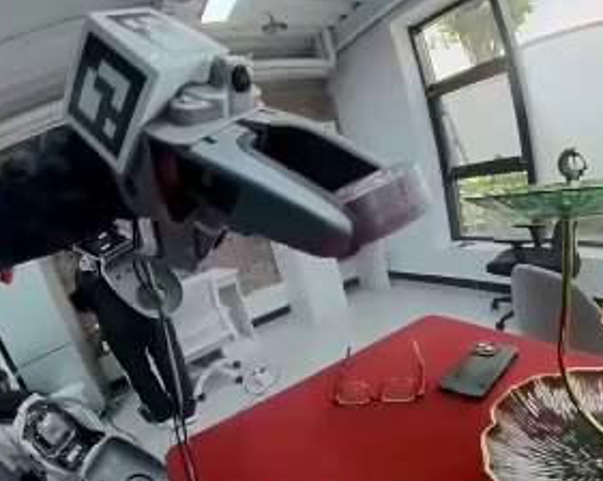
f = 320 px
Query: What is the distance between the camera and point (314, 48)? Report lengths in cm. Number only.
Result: 382.1
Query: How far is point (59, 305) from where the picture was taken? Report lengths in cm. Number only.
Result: 227.7
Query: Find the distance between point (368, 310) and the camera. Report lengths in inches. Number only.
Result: 121.8
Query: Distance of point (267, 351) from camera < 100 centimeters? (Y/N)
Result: N
